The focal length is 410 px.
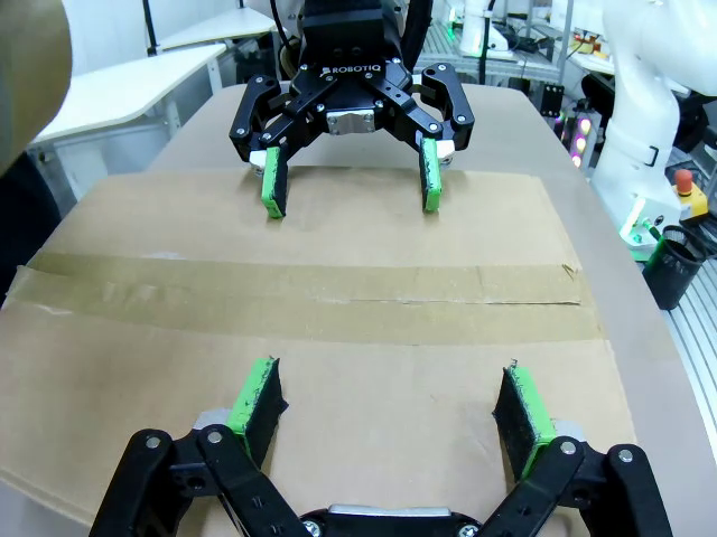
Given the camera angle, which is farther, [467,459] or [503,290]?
[503,290]

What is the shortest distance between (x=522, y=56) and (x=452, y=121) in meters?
1.52

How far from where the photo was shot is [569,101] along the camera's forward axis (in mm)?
1758

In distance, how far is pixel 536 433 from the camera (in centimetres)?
9.9

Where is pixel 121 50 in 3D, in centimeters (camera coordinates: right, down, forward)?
(-103.4, -97.7, 137.4)

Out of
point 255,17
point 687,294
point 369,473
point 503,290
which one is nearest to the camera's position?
point 369,473

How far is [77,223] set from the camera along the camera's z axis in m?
0.24

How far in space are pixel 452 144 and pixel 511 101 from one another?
52.8cm

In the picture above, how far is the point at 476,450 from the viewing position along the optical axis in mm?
134

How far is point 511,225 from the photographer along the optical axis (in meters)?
0.22

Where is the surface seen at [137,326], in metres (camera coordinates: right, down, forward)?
(-0.109, 0.026, 0.180)

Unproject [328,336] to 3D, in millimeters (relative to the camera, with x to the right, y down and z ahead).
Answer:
(-13, 27, 175)

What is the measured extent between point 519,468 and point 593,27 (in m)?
1.86

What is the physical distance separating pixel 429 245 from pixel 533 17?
2345 millimetres

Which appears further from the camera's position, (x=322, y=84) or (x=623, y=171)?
(x=623, y=171)

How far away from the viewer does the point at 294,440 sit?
0.14 m

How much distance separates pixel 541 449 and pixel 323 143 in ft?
1.60

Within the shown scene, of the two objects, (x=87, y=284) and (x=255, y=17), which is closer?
(x=87, y=284)

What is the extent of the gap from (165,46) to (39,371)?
5.448ft

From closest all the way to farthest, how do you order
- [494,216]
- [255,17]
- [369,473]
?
1. [369,473]
2. [494,216]
3. [255,17]

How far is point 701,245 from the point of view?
1.483 feet

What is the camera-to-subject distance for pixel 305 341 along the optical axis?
17.4 centimetres

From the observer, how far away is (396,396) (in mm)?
153
